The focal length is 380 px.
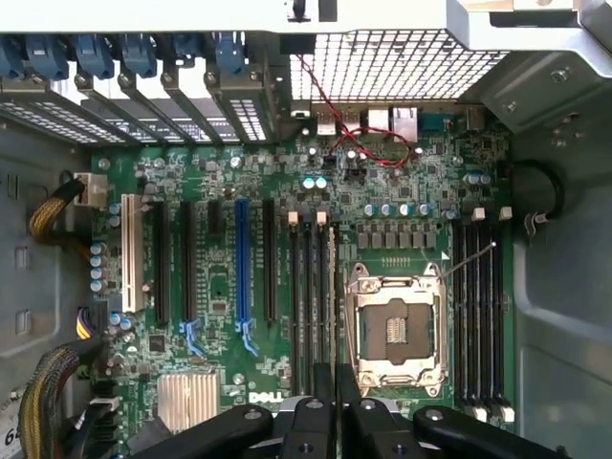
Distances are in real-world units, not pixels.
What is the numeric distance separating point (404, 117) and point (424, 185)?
58 mm

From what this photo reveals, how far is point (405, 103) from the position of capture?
0.257 m

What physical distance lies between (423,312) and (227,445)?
0.763 feet

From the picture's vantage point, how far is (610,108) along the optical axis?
188mm

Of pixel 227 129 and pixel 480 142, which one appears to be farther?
pixel 480 142

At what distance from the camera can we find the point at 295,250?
28.6 centimetres

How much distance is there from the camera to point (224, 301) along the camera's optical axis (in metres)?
0.288

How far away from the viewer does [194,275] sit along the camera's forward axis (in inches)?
11.23

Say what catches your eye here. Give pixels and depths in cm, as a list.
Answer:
- motherboard (219,286): 28.8 cm

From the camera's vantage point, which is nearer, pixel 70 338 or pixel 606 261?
pixel 606 261

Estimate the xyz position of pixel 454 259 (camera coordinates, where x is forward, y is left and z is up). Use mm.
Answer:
(289, -115, -20)

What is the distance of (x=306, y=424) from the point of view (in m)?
0.090

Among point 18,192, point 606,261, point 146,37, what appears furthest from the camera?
point 18,192

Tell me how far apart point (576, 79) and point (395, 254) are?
0.158 meters

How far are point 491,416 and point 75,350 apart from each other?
28.9 cm

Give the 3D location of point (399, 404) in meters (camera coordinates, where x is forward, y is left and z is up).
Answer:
(0.288, -0.072, -0.131)

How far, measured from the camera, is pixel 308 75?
0.210m

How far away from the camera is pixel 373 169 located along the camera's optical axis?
11.45 inches
